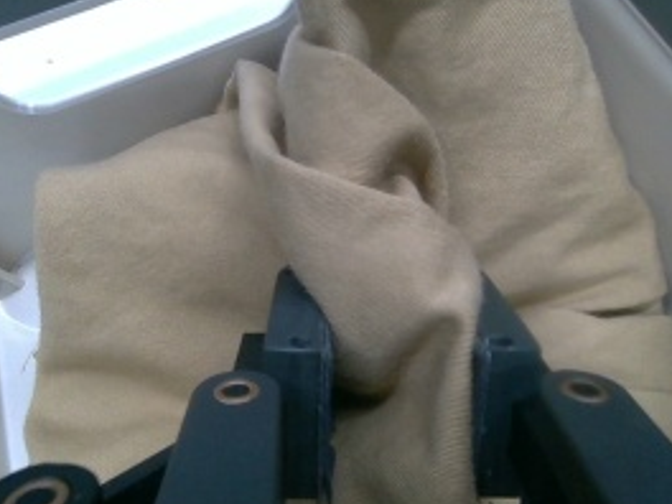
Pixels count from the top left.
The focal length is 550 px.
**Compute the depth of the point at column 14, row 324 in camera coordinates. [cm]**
17.3 centimeters

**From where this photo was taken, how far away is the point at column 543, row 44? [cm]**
10.1 centimeters

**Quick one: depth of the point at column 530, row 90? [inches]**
4.0 inches

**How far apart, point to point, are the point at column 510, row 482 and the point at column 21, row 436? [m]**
0.145 meters

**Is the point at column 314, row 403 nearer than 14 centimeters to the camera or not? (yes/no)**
Yes

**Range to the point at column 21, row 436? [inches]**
6.2 inches

